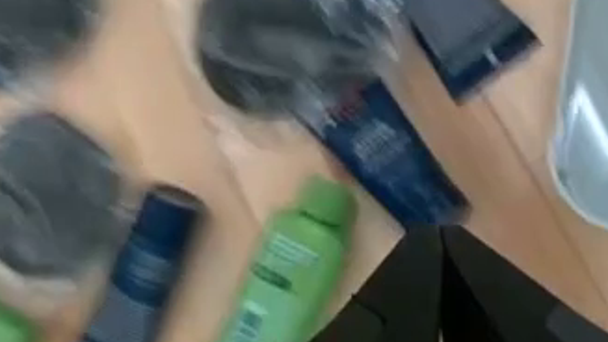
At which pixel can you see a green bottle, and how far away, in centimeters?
(281,272), 26.0 centimeters

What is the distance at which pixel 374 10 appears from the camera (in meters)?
0.272

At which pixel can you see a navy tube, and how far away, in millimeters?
(382, 153), 254 millimeters

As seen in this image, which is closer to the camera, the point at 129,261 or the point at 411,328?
the point at 411,328

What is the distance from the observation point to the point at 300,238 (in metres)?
0.260

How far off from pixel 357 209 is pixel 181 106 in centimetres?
10.8

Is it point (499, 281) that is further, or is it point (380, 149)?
point (380, 149)

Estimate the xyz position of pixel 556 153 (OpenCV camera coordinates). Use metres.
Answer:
(0.109, -0.007, 0.250)

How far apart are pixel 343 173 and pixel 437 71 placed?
64mm

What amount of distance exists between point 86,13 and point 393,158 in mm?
199

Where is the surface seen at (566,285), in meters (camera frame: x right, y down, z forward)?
(0.109, 0.048, 0.242)

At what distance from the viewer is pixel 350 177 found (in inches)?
11.05

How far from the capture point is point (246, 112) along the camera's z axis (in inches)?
11.99

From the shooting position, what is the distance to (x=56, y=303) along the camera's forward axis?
0.328 metres

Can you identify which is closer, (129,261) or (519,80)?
(519,80)

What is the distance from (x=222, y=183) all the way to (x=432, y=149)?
0.104 meters

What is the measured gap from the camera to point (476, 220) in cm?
25.9

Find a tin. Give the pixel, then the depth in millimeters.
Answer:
(274, 28), 283 millimeters

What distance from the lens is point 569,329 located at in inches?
2.56

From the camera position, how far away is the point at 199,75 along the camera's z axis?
317mm
